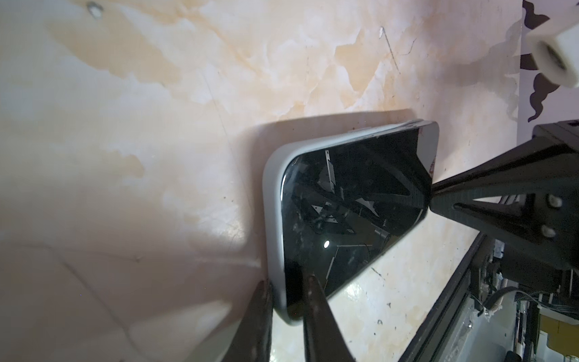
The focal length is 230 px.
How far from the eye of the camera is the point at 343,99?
0.396ft

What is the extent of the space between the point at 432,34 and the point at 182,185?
0.221 meters

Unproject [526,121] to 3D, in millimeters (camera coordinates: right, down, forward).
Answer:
(536, -126, 511)

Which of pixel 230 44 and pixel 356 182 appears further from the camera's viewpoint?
pixel 356 182

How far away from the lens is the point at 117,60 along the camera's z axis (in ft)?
0.196

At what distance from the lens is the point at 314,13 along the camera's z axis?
102mm

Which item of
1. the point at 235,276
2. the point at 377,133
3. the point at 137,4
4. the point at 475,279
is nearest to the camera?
the point at 137,4

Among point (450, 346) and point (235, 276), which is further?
point (450, 346)

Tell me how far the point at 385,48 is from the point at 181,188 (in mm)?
144

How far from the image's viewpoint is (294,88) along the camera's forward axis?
100mm

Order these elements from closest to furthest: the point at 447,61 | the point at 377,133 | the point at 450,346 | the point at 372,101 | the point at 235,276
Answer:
1. the point at 235,276
2. the point at 377,133
3. the point at 372,101
4. the point at 447,61
5. the point at 450,346

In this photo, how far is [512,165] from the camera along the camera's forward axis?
15.4 centimetres

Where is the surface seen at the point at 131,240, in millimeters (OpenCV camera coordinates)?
(-47, 16, 68)

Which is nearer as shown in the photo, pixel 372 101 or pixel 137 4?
pixel 137 4

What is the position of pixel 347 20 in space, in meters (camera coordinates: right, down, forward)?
(0.031, -0.080, 0.117)

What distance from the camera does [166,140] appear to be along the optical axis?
0.230 feet

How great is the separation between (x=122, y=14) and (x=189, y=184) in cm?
4.9

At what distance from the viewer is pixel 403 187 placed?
13.9cm

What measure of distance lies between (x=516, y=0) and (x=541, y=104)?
0.227 m

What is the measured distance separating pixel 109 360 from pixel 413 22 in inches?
9.16

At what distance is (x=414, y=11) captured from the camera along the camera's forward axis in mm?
161

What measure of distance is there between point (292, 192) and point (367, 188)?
48mm

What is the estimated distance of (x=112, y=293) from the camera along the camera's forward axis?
0.067 m
